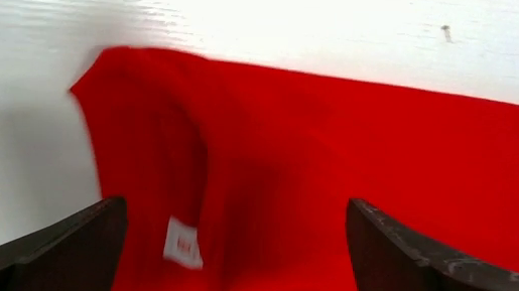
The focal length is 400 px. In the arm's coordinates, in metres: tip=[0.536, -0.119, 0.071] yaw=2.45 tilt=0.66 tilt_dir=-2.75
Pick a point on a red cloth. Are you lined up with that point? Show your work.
Red cloth: at (252, 153)
Where the gripper would land, going straight down: (206, 169)
Offset right in the image ~ 0.025 m
Offset up in the image ~ 0.005 m
Image right, in the arm's axes = (cos(yaw), sin(yaw)) = (cos(2.45), sin(2.45)) = (-0.770, 0.638)
Image up, in the arm's axes = (-sin(yaw), cos(yaw)) = (-0.638, -0.770)
Move = offset right * image right + offset up * image up = 0.025 * (-0.770, 0.638) + 0.005 * (-0.638, -0.770) = (-0.022, 0.012) m
Goal = tip + move = (0.536, -0.119) + (-0.022, 0.012) = (0.514, -0.107) m
Length of the move = sqrt((-0.022)**2 + 0.012**2) = 0.025 m
Lined up (within 0.02 m)? 0.025 >= 0.02, so no
